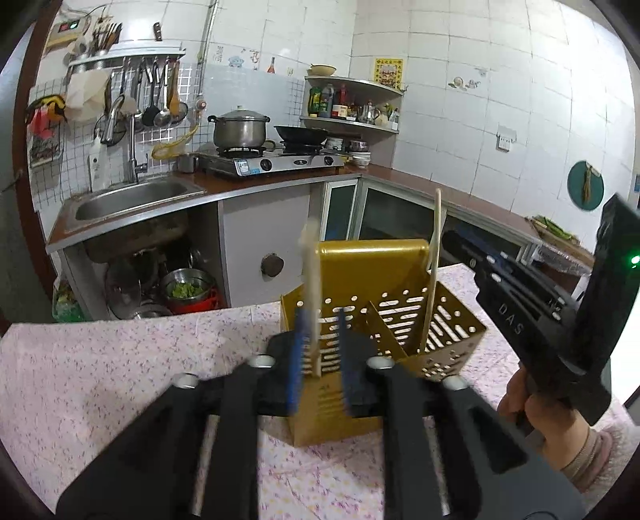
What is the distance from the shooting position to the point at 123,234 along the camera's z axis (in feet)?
1.984

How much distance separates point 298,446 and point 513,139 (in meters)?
1.898

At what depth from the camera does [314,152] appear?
1.289m

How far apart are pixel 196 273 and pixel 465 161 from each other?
1799 millimetres

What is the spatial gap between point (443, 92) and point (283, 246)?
1.563 m

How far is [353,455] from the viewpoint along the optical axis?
17.0cm

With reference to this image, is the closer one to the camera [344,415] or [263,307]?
[344,415]

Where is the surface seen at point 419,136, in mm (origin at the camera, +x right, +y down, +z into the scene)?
(742, -884, 1593)

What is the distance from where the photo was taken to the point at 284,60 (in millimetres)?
1250

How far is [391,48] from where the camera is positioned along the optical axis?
4.634 feet

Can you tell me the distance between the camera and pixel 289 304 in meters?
0.178

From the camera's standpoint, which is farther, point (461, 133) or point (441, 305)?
point (461, 133)

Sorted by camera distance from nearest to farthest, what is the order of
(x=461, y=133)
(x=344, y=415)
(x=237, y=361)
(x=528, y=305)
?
1. (x=528, y=305)
2. (x=344, y=415)
3. (x=237, y=361)
4. (x=461, y=133)

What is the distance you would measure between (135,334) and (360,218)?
4.537ft

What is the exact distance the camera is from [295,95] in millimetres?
1468

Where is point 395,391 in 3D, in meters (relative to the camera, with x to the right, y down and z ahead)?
(0.022, 0.039, 0.060)

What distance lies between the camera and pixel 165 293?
91.8 centimetres
